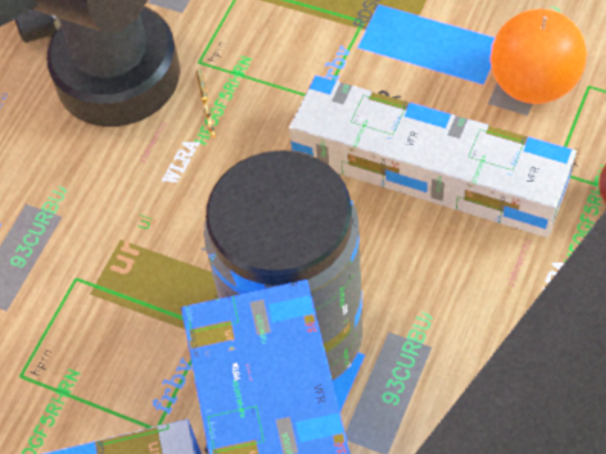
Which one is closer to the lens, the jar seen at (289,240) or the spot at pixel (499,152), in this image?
The jar seen at (289,240), I think.
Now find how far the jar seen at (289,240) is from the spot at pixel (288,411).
Around 10 centimeters.
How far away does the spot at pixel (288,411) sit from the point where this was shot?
Depth: 55 centimeters.
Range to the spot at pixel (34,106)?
Roughly 86 centimeters from the viewpoint.
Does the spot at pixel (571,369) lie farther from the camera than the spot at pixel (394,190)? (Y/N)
N
